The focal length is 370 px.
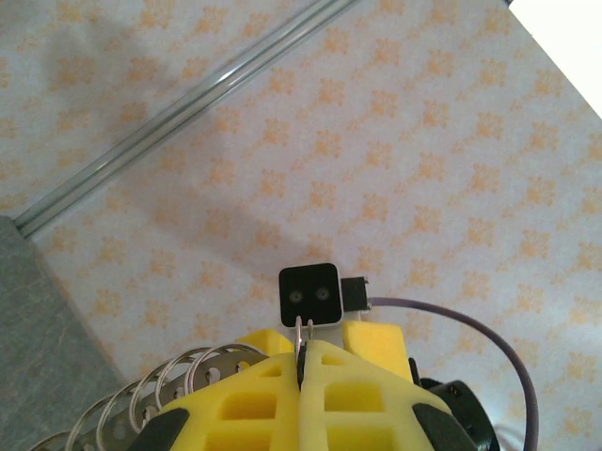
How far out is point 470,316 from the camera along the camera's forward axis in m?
0.643

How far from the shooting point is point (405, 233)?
653mm

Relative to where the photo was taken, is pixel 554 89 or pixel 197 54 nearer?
pixel 197 54

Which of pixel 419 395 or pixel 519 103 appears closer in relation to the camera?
pixel 419 395

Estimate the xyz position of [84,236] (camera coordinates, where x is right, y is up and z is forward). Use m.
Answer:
(-0.391, -0.018, 0.676)

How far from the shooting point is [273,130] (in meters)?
0.668

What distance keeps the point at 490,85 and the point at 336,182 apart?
323 millimetres

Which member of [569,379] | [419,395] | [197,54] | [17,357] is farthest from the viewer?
[569,379]

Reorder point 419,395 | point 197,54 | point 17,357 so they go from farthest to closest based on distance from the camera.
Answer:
point 197,54 > point 17,357 > point 419,395

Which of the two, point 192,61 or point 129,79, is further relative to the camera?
point 192,61

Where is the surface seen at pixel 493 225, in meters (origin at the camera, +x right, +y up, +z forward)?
(0.345, 0.001, 0.645)

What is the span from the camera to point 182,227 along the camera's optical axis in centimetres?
66.9

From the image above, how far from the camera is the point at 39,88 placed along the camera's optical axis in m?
0.442

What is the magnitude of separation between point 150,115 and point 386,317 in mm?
540

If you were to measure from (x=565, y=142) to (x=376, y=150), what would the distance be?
0.329 metres

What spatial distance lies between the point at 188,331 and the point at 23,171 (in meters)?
0.366

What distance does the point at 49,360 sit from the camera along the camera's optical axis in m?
0.516

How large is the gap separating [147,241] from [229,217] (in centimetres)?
15.7

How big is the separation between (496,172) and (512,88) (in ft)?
0.498

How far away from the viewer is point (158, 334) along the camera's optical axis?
2.182ft

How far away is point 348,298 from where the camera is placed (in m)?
0.246

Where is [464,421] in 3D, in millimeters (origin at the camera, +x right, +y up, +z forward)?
(113, -131, 246)

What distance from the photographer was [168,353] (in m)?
0.663
